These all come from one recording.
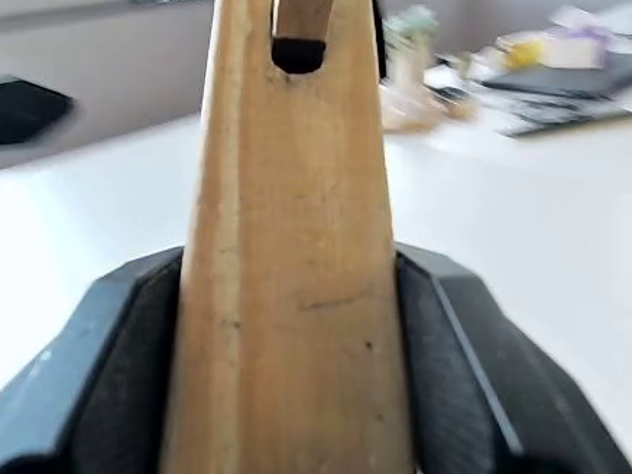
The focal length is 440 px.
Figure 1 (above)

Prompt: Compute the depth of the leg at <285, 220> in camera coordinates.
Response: 84 mm

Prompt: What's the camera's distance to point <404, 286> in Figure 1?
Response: 84 mm

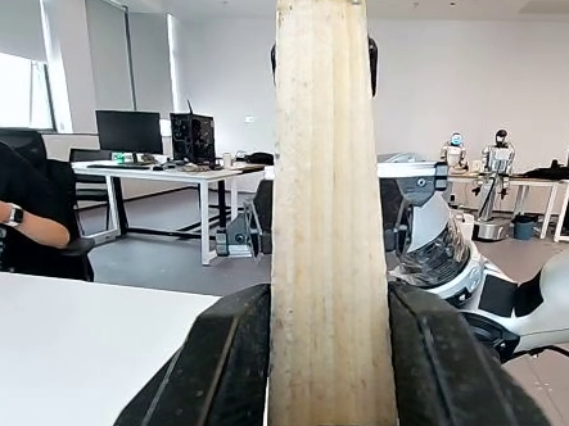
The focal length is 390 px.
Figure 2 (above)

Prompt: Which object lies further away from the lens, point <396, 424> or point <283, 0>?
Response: Point <283, 0>

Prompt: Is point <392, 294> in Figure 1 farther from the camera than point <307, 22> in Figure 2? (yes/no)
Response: No

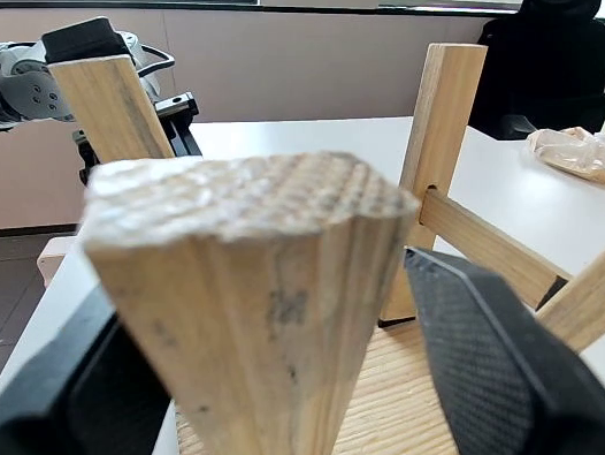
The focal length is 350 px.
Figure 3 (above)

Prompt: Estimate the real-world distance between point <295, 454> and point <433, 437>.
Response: 145 mm

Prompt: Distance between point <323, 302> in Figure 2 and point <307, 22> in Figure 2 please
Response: 83 mm

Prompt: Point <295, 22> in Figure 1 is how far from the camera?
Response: 90 mm

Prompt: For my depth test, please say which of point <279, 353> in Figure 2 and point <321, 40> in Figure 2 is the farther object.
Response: Point <321, 40> in Figure 2

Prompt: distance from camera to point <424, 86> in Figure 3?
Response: 206 mm

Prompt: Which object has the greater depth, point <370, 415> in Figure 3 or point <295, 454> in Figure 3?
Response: Point <370, 415> in Figure 3

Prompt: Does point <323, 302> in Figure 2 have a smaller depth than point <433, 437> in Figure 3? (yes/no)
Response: Yes

